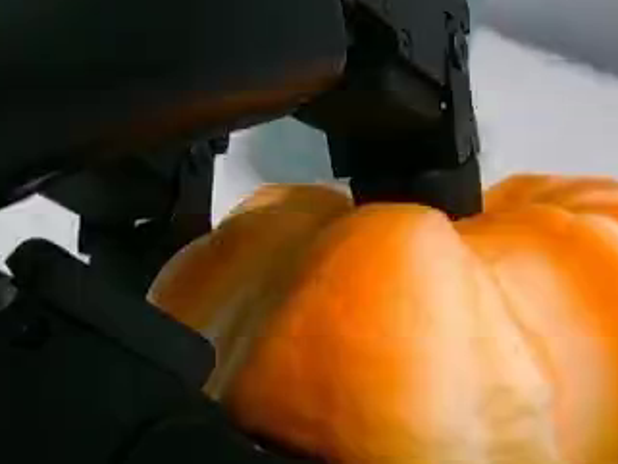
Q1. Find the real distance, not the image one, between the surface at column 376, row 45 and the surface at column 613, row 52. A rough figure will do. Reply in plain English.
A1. It comes to 31 cm.

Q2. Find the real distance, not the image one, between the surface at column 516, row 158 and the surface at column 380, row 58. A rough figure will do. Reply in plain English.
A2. It comes to 18 cm.

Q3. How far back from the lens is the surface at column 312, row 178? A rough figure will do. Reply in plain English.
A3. 25 cm from the camera.

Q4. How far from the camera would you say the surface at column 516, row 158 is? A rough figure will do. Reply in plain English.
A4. I'd say 28 cm.

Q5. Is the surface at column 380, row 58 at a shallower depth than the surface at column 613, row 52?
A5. Yep.

